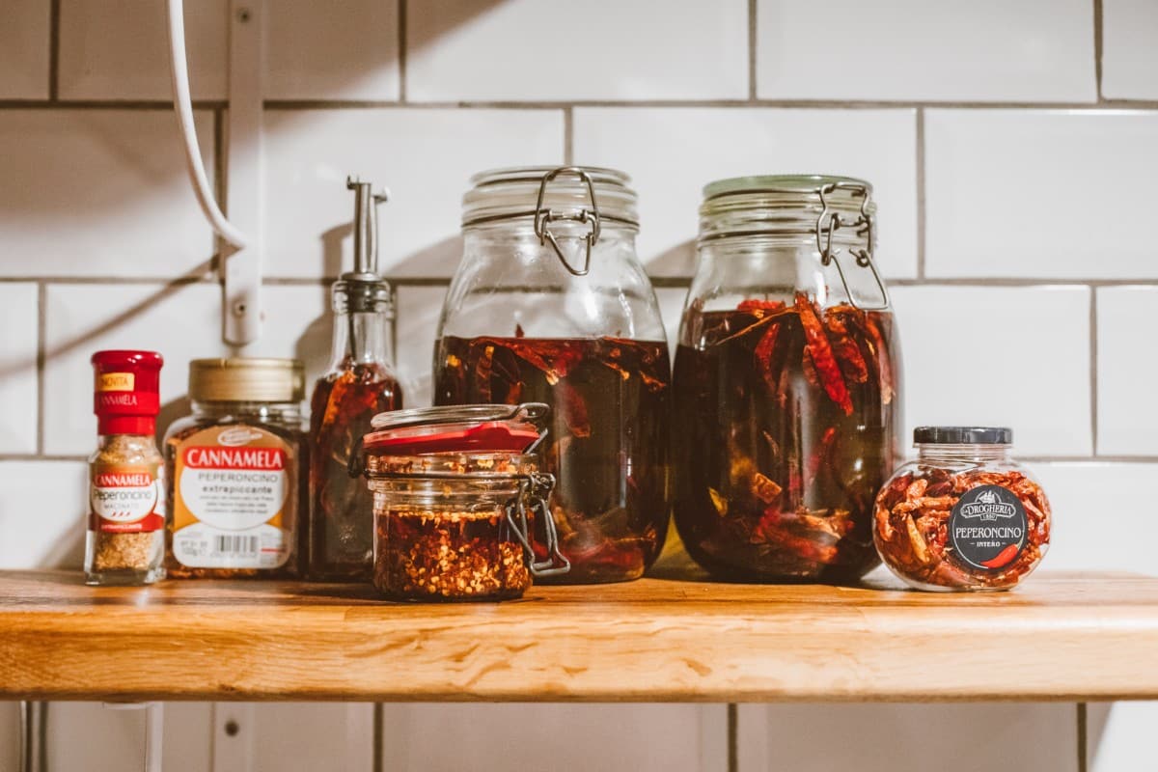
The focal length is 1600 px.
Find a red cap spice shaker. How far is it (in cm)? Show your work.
Pixel: (126, 471)
Endpoints: (124, 582), (126, 351)
Span in pixels = √((126 - 124)² + (582 - 351)²) = 231 px
True span ≈ 11.6 cm
Distance from the camera = focal length × true span / span in pixels = 1600 × 11.6 / 231 = 80.3 cm
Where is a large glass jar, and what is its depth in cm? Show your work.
Pixel: (566, 351)
Endpoints: (517, 170), (629, 576)
Span in pixels = √((629 - 517)² + (576 - 170)²) = 421 px
True span ≈ 21.6 cm
Distance from the camera = focal length × true span / span in pixels = 1600 × 21.6 / 421 = 82.1 cm
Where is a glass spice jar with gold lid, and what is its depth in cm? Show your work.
Pixel: (236, 471)
Endpoints: (227, 578), (250, 358)
Span in pixels = √((250 - 227)² + (578 - 358)²) = 221 px
True span ≈ 11.6 cm
Distance from the camera = focal length × true span / span in pixels = 1600 × 11.6 / 221 = 84.0 cm
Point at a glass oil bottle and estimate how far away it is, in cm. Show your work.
Pixel: (348, 407)
Endpoints: (335, 578), (370, 185)
Span in pixels = √((370 - 335)² + (578 - 185)²) = 395 px
True span ≈ 20.6 cm
Distance from the camera = focal length × true span / span in pixels = 1600 × 20.6 / 395 = 83.4 cm
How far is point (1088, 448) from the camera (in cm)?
92.2
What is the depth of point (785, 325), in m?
0.805
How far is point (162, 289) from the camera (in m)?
0.922
